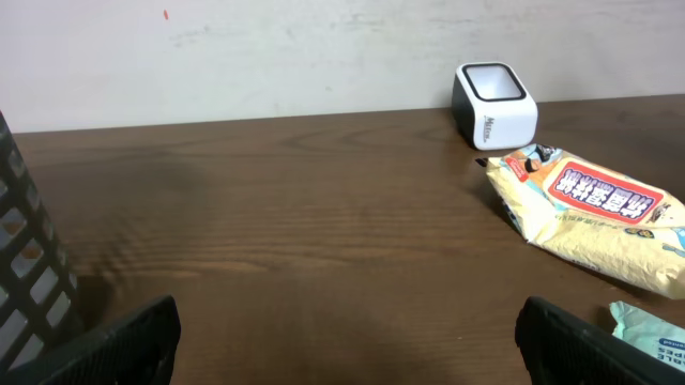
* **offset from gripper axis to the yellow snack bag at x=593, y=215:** 22.8 centimeters to the right, 8.5 centimeters down.
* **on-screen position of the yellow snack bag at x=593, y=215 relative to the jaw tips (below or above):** Above.
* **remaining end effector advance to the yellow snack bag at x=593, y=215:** 20.5 centimeters.
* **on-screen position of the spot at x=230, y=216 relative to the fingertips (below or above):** Above.
